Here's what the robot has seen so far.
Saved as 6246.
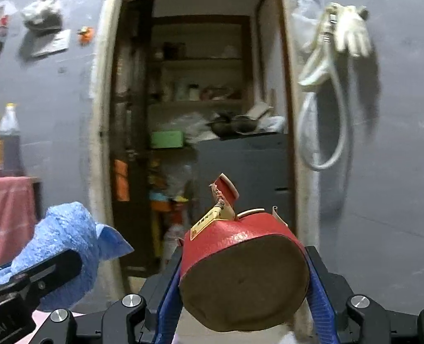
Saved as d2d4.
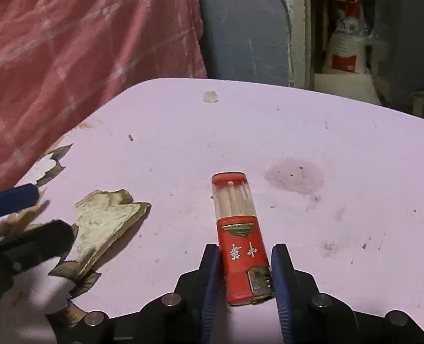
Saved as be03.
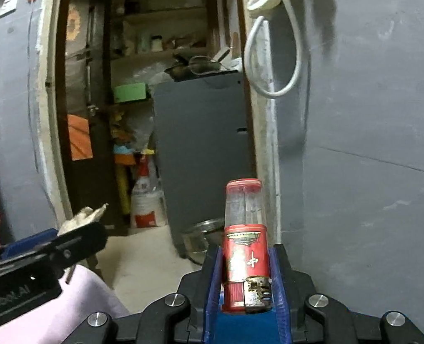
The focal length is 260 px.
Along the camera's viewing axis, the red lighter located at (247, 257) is 116 millimeters out.
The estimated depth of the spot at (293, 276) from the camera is 88 millimeters.
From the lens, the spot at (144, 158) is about 1689 millimeters away.
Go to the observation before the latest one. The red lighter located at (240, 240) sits 122 millimeters from the camera.
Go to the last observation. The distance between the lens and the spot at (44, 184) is 713 millimeters.
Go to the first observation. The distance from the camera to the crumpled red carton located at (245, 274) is 86 millimeters.
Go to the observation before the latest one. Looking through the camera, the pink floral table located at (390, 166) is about 150 millimeters away.
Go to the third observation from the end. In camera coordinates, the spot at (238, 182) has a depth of 1190 millimeters.
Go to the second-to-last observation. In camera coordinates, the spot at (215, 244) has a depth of 119 millimeters.
